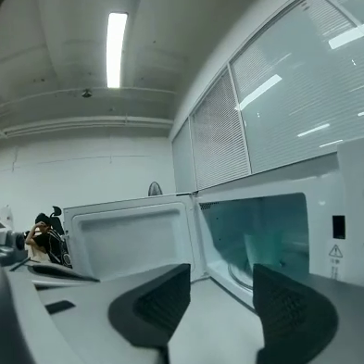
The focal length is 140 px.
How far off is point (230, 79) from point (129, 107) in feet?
8.372

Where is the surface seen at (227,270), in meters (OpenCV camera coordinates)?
(0.102, 0.217, 0.287)

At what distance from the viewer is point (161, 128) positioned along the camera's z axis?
3.407 meters

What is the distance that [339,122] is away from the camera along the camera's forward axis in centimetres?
39.5

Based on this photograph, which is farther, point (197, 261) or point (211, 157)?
point (211, 157)

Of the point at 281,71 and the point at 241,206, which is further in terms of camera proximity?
the point at 281,71

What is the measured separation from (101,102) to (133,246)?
11.792 feet

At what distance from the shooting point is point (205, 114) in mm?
1749

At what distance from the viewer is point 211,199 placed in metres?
0.298

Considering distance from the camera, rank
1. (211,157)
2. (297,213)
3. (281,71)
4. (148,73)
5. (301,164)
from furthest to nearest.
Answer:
(148,73) > (211,157) > (281,71) > (297,213) > (301,164)

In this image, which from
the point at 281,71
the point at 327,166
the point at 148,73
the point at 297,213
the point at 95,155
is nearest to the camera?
the point at 327,166

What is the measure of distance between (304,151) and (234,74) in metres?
1.048

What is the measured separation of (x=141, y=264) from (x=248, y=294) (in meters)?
0.268

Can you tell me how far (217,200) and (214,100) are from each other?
163.4 centimetres

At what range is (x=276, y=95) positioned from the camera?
74.8cm

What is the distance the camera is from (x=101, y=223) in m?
0.333

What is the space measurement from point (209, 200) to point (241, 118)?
1.089m

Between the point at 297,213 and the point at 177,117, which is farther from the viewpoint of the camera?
the point at 177,117

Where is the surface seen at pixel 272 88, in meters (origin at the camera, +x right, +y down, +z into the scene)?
(0.596, -0.695, 0.770)

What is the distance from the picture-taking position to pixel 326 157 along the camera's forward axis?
8.0 centimetres

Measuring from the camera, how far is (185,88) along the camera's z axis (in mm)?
2314

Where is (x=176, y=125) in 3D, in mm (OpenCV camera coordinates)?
(-138, -1128, 2790)

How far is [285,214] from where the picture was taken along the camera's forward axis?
0.358 metres
